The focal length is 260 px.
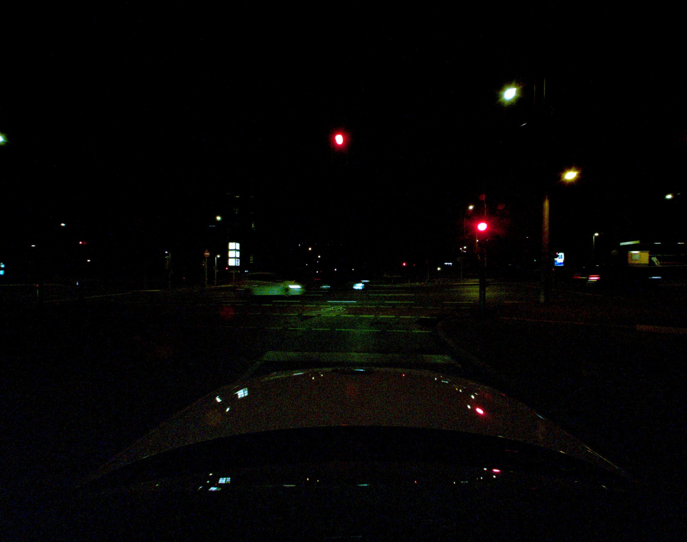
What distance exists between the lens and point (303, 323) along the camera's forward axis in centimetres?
779

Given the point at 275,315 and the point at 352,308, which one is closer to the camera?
the point at 275,315

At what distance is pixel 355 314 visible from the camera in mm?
9534

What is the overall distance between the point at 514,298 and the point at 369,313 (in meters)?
9.10

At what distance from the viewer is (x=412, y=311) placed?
10181 mm

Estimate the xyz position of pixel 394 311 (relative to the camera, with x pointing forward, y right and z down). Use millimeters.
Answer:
(10079, 1814, 1631)

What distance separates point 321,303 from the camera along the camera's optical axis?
1271cm

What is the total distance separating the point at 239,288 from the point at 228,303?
304cm

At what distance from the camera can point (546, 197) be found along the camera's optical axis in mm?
11324

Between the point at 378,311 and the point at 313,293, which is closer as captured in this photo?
the point at 378,311

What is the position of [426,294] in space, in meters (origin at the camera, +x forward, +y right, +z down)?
(16.82, 5.13, 1.61)

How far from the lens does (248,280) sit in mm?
15768

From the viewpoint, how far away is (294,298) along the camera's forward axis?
15276 mm

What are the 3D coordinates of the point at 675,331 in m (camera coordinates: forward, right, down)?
(5.56, 7.08, 1.33)

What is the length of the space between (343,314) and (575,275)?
18371mm

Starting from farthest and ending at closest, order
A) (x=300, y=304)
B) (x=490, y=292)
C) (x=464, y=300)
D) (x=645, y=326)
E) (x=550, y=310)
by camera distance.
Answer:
(x=490, y=292) → (x=464, y=300) → (x=300, y=304) → (x=550, y=310) → (x=645, y=326)

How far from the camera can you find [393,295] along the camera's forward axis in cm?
1623

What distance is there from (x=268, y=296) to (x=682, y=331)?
16358 mm

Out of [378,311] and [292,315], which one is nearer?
[292,315]

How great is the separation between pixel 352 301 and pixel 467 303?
18.4ft

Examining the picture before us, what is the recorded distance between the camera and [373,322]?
792cm

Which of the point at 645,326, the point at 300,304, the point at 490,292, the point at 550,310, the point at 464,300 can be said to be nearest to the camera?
the point at 645,326

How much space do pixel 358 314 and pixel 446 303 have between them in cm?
556
